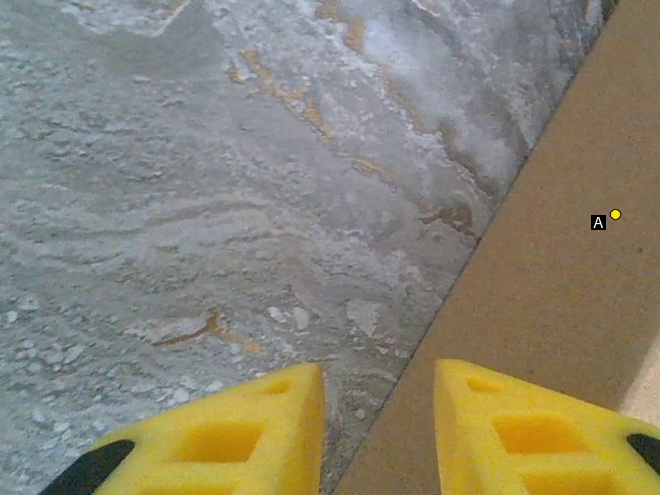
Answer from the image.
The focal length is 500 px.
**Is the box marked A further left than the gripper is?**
No.

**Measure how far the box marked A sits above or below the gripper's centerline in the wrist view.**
Up 2.7 cm.

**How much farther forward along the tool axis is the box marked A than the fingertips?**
1.9 cm.

